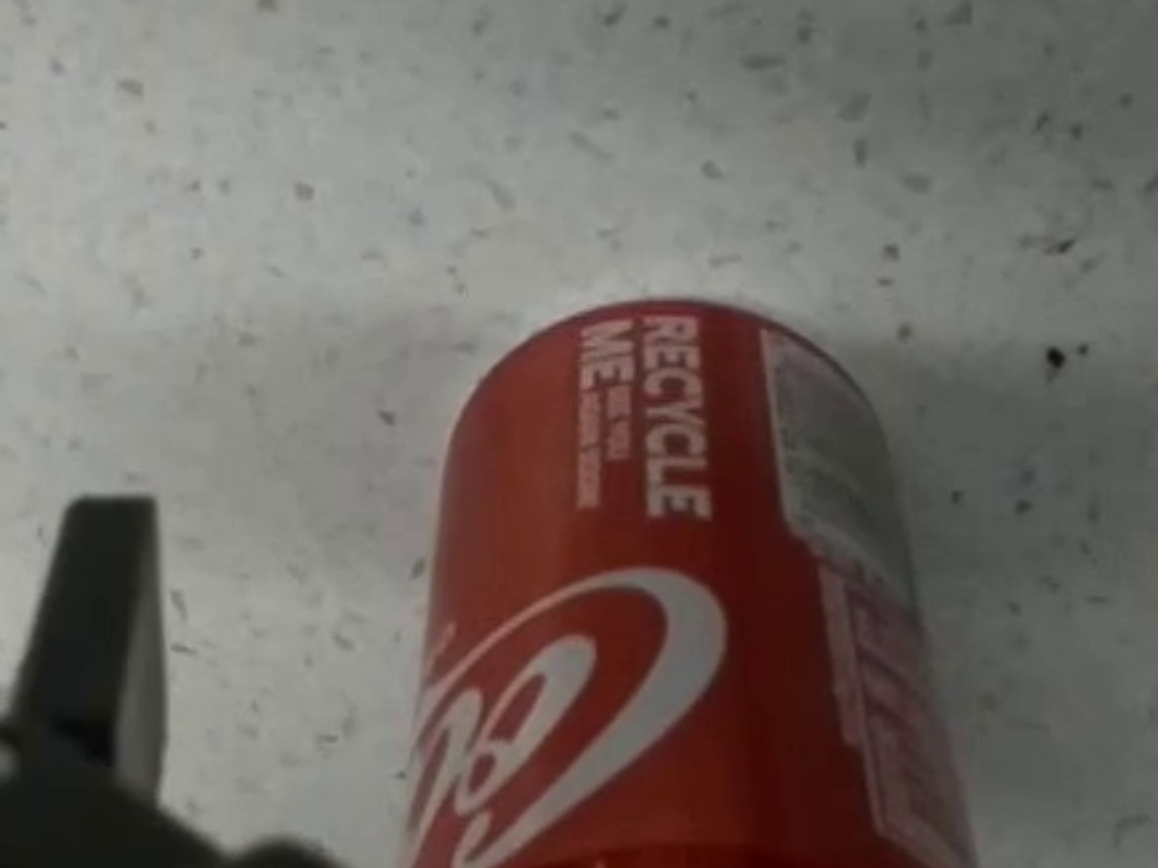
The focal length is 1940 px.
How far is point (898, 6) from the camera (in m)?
0.22
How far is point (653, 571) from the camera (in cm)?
19.6
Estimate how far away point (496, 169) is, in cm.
23.8
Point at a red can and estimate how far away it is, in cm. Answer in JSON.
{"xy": [682, 810], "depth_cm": 16.7}
